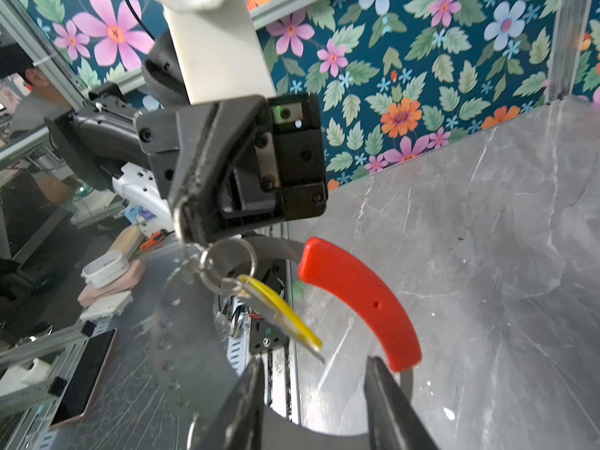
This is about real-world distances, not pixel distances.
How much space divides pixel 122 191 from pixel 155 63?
0.881 feet

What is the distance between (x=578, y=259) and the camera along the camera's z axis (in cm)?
38.7

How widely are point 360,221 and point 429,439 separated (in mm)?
559

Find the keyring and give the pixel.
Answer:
(279,246)

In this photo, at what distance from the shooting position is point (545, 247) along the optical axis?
0.417 m

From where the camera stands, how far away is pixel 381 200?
0.627 metres

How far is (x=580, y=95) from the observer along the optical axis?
612 millimetres

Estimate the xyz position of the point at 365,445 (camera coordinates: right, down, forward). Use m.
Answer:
(0.026, 0.082, 0.116)

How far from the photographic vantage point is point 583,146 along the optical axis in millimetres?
507

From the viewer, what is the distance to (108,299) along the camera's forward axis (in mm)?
721

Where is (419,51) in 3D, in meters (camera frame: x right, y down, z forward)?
(0.268, -0.365, 0.604)

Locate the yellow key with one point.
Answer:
(284,311)

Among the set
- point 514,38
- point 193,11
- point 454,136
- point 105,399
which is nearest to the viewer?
point 193,11

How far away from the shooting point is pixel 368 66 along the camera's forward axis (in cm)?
61.9

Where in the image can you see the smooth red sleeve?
(362, 302)

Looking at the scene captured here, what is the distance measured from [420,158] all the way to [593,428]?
1.713 feet

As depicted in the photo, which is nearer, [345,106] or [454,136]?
[345,106]

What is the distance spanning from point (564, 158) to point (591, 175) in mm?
60

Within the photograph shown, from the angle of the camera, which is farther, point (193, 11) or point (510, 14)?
point (510, 14)

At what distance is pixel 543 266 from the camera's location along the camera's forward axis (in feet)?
1.313
